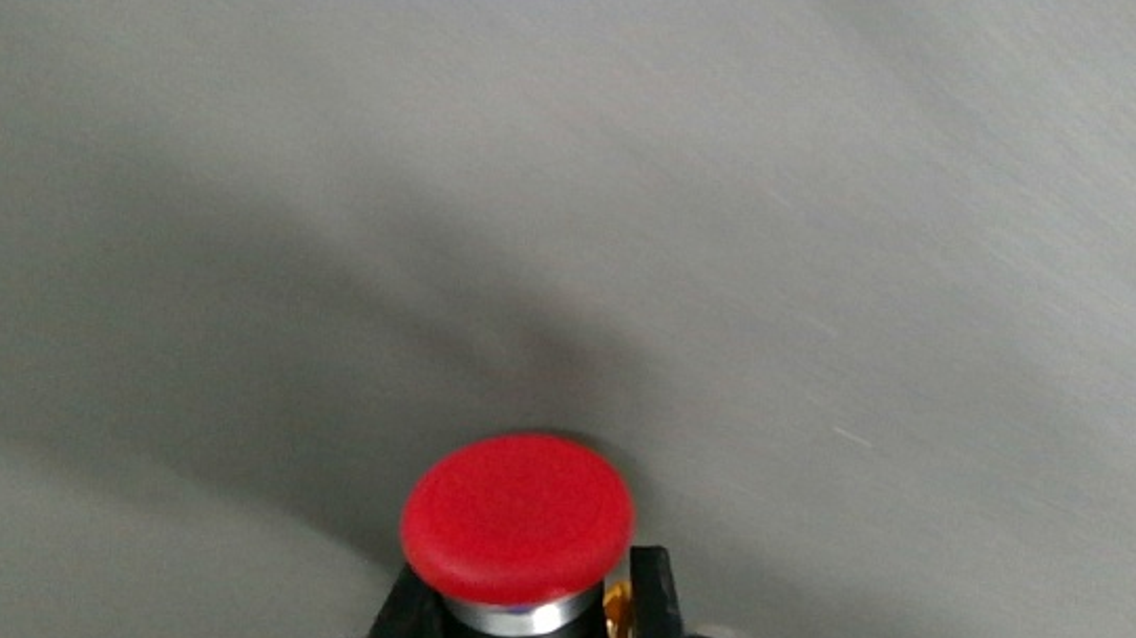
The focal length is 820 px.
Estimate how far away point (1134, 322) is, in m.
0.148
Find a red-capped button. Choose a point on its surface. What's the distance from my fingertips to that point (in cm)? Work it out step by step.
Where the fingertips would meet: at (541, 629), depth ≈ 16.4 cm
Red-capped button: at (517, 521), depth ≈ 13.6 cm
Ahead = object depth - fingertip depth = 13.6 - 16.4 = -2.8 cm
Right of the fingertips ≈ -0.2 cm
Down from the fingertips ≈ -2.9 cm
Straight-line distance = sqrt(ahead^2 + right^2 + down^2) = sqrt((-2.8)^2 + (-0.2)^2 + (-2.9)^2) = 4.0 cm
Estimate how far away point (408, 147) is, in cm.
13.9
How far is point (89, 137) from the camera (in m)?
0.140
